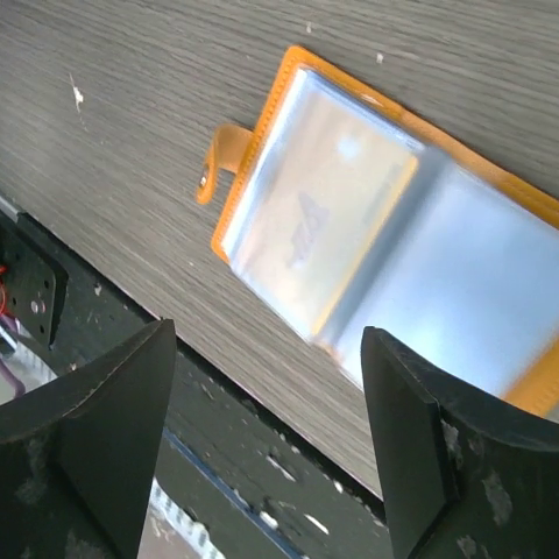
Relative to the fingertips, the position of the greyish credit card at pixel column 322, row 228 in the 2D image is higher.
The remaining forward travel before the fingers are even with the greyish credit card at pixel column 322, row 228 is 63 mm.
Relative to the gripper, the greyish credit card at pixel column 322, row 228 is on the right.
